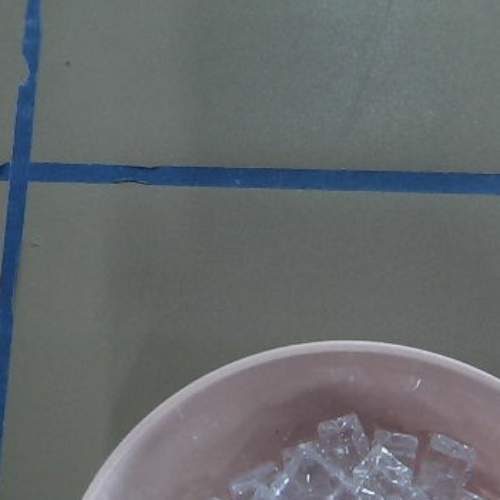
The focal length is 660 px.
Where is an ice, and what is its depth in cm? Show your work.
Pixel: (342, 439)
Endpoints: (335, 419), (351, 469)
Span in the image = √((351 - 335)² + (469 - 419)²) = 52 px
Actual span ≈ 2.3 cm
Distance = focal length · actual span / span in the image = 660 · 2.3 / 52 = 29.2 cm
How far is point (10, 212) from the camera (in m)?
0.342
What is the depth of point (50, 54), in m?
0.347
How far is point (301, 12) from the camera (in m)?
0.334
